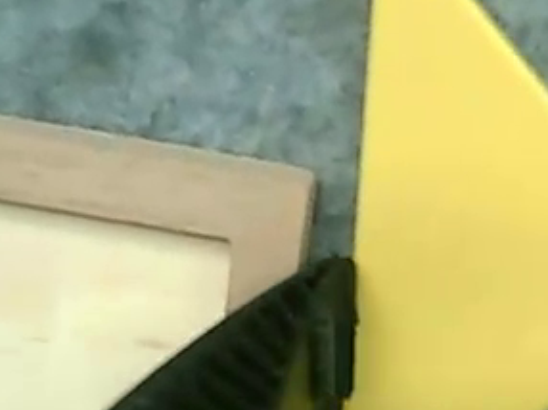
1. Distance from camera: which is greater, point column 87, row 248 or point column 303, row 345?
Point column 87, row 248 is further.
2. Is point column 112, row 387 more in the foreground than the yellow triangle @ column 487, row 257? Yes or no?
No.
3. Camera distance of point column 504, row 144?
Maybe 113mm.
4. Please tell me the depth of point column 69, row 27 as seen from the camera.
Looks like 128mm.
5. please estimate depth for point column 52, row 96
Somewhere near 131mm.
